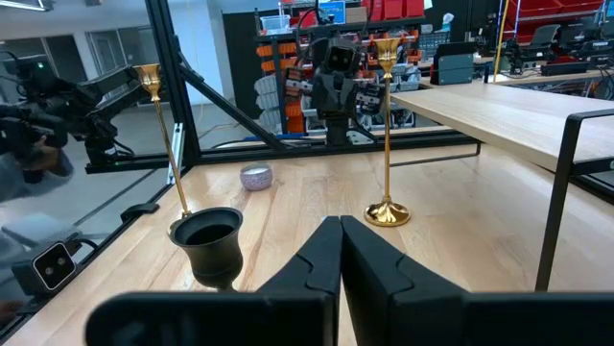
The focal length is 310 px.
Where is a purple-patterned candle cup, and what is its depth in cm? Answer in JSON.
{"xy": [256, 173], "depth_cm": 58.2}
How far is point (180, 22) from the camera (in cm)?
424.2
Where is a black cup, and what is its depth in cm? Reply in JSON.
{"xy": [205, 232], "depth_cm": 14.6}
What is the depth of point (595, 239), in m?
0.364
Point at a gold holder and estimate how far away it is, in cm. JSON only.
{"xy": [387, 214], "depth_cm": 44.5}
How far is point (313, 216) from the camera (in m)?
0.478
